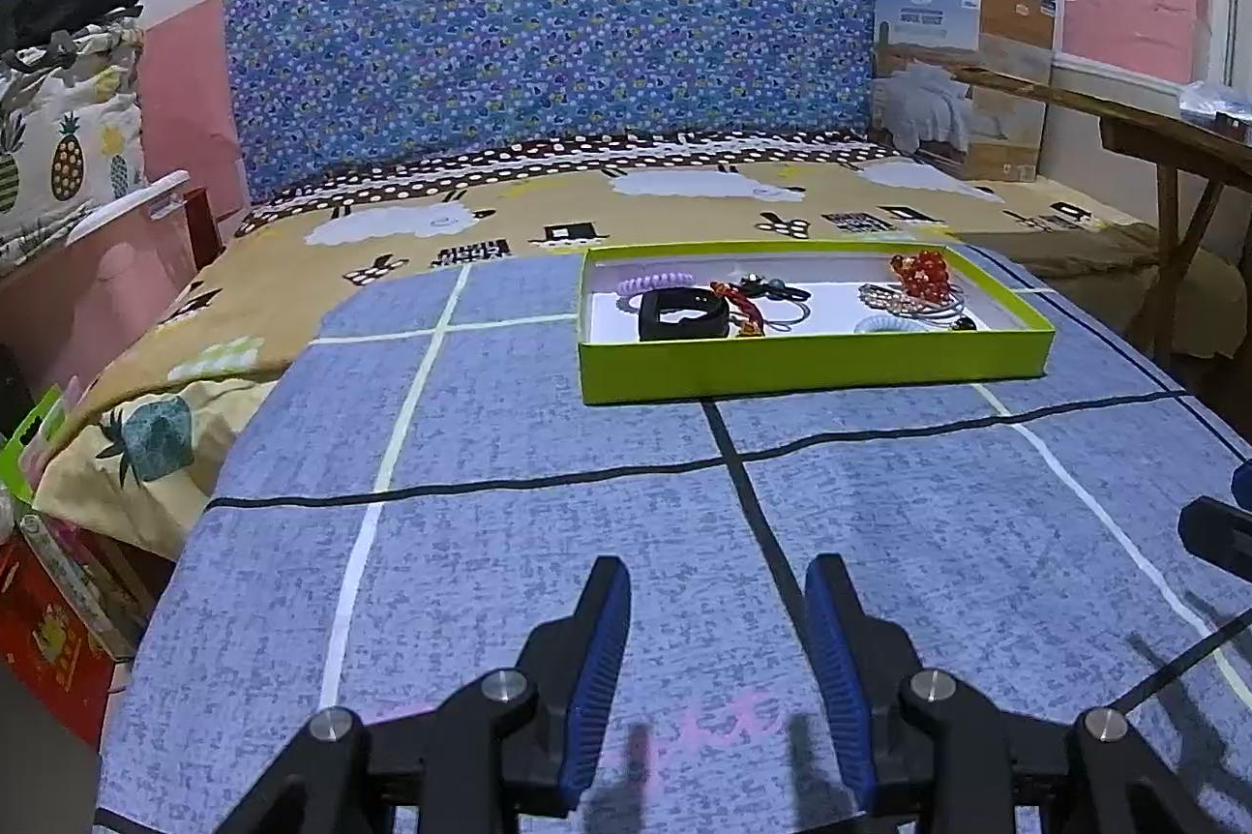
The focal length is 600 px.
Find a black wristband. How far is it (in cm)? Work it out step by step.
Location: (661, 301)
Opposite edges: (638, 315), (728, 311)
Size in the image = √((728 - 638)² + (315 - 311)²) = 90 px
Physical size ≈ 5.2 cm
Distance = focal length × physical size / size in the image = 600 × 5.2 / 90 = 34.7 cm
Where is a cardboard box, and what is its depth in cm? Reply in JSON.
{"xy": [935, 21], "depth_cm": 111.3}
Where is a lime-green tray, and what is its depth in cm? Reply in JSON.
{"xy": [779, 362], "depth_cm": 29.2}
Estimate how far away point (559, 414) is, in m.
0.284
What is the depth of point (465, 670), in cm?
16.1
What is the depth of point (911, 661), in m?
0.082
